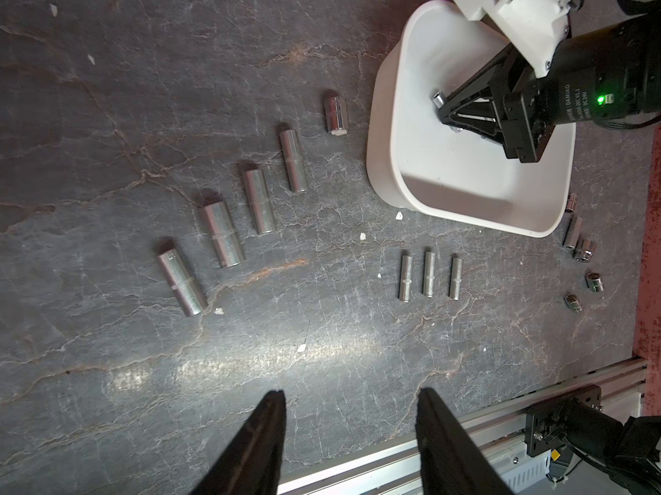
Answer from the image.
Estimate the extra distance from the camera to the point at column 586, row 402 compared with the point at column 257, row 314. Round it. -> 20 cm.
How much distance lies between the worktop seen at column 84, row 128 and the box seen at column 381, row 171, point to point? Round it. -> 21 cm.
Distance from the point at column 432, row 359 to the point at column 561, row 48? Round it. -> 30 cm.
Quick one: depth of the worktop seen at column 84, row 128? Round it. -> 20 cm.
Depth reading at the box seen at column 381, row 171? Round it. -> 24 cm.
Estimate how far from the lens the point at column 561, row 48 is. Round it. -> 19 cm.
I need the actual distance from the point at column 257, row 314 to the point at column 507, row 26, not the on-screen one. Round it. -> 28 cm.
